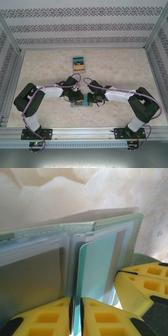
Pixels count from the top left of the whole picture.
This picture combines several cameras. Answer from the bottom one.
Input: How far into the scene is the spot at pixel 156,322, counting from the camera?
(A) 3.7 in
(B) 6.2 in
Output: (A)
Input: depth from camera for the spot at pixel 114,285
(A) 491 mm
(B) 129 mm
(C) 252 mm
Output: (B)
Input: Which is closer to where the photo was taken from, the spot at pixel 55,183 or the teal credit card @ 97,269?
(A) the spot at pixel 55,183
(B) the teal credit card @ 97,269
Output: (A)
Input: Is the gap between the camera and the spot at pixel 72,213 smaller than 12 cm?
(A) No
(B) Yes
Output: (B)
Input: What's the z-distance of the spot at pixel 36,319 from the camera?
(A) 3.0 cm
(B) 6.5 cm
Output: (B)
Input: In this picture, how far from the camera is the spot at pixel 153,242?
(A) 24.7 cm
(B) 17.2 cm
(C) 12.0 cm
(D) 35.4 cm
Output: (B)
